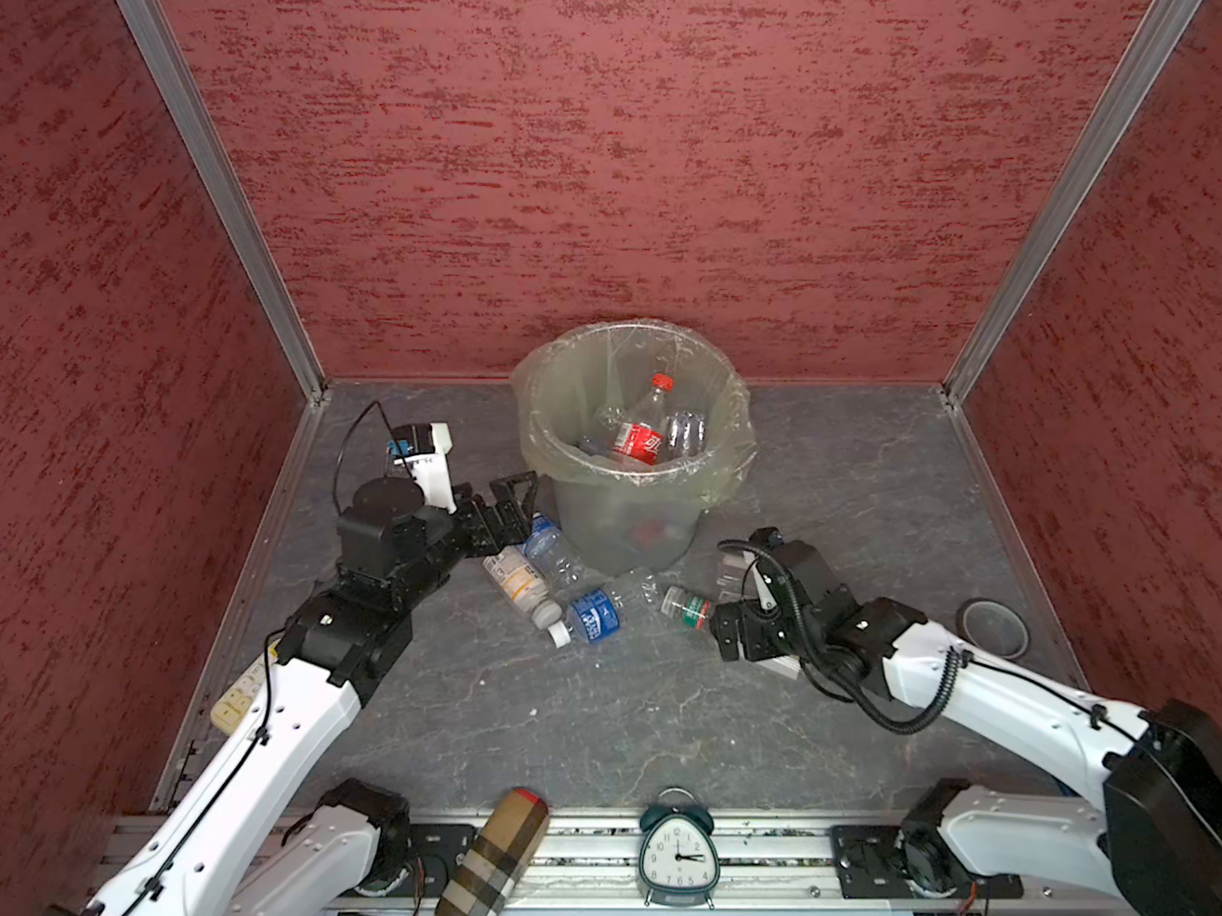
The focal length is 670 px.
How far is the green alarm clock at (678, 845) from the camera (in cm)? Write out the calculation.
Physical span ≈ 8.4 cm
Edge pixels: (639, 845), (716, 845)
Span in the image = 716 - 639 = 77 px
Distance from the camera = focal length · physical span / span in the image = 670 · 8.4 / 77 = 73.1 cm
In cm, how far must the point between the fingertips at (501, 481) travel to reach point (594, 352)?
25.0
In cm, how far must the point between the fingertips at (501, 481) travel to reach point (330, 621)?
26.1
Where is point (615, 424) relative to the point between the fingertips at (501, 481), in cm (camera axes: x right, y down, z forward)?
13.1, -7.2, 21.9
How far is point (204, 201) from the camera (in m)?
0.952
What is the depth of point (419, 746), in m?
0.843
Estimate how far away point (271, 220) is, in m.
1.023
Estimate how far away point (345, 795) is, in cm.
66.8
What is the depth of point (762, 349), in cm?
119.9
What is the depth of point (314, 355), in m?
1.230
